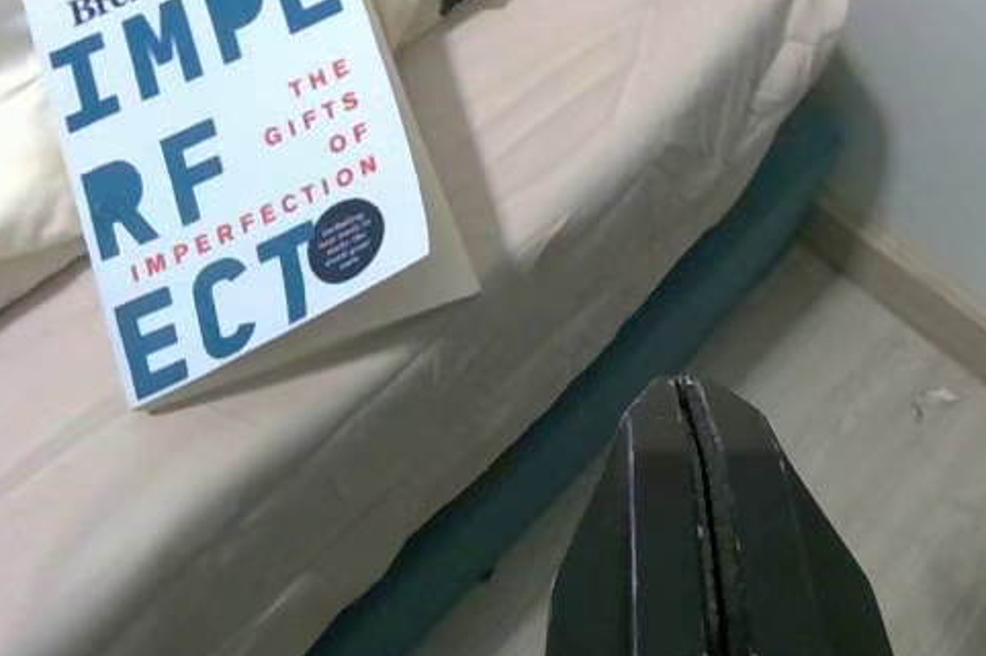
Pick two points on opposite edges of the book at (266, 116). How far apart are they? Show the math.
Physical size ≈ 13.7 cm
Edge pixels: (73, 188), (393, 69)
Apparent size = √((393 - 73)² + (188 - 69)²) = 341 px
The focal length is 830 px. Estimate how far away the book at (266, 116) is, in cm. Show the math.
Depth = focal length · physical size / apparent size = 830 · 13.7 / 341 = 33.3 cm
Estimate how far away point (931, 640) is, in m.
0.662
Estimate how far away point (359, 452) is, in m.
0.355
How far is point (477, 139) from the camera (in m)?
0.388
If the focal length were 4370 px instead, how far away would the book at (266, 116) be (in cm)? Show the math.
Depth = focal length · physical size / apparent size = 4370 · 13.7 / 341 = 175.6 cm
